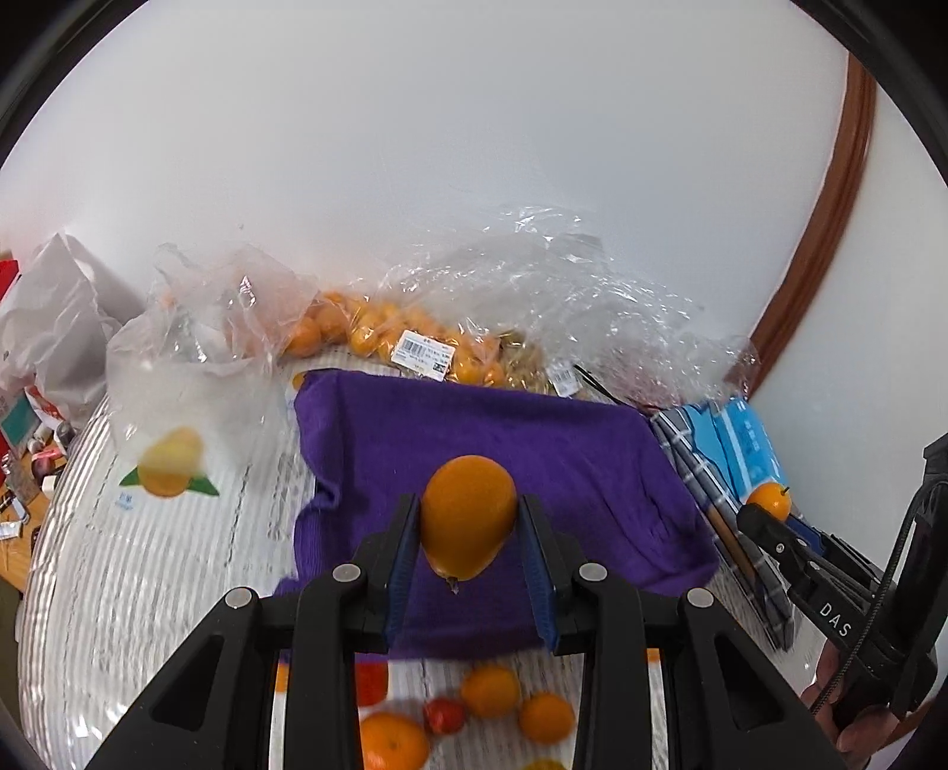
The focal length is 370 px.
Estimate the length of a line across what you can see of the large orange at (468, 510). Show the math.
Real size: about 4.2 cm
Endpoints: (468, 455), (468, 579)
Apparent size = 579 - 455 = 124 px
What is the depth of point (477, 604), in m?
0.214
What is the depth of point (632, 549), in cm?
28.1
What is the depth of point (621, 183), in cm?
36.2
